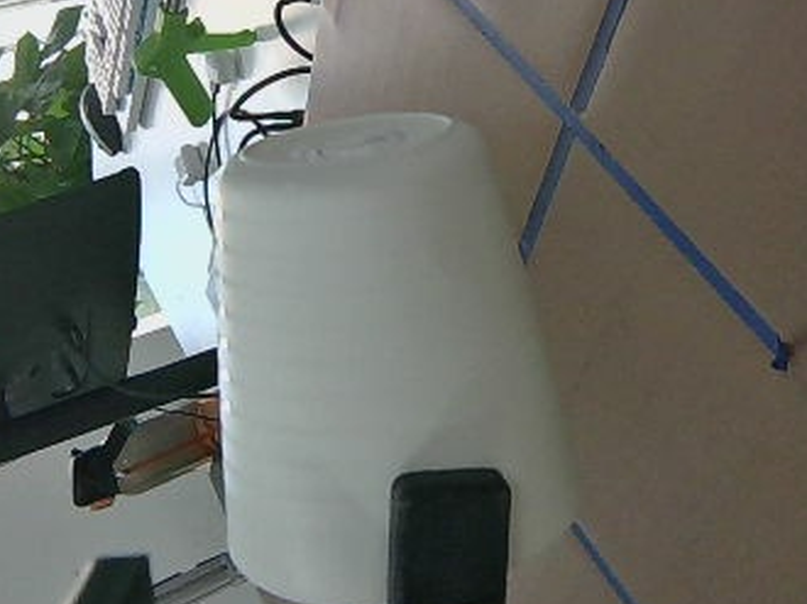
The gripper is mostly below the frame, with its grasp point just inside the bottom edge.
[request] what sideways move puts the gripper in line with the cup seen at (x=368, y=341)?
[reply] 2.0 centimeters left.
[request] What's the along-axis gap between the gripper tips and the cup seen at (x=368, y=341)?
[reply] 5.4 centimeters.
